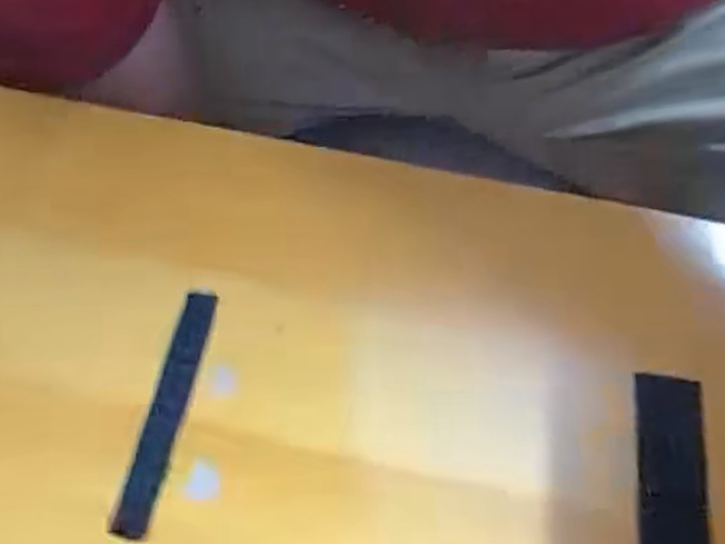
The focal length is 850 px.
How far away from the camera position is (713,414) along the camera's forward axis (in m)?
0.27

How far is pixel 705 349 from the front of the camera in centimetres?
27.2

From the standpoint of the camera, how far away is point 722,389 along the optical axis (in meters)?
0.27

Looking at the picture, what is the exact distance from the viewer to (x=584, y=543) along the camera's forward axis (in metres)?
0.25

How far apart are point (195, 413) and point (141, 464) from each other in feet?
0.07

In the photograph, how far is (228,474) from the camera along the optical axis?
251 mm

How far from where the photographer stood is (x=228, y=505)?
0.814 feet

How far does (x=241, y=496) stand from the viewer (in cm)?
25.0

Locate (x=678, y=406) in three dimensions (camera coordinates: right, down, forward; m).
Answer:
(0.092, 0.038, 0.268)

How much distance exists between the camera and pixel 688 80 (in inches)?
16.97

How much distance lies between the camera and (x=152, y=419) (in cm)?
25.3

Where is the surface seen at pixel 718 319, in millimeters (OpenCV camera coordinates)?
(107, 13, 274)

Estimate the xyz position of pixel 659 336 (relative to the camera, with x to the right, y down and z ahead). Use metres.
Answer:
(0.090, 0.018, 0.275)

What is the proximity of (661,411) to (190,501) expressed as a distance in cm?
13.9
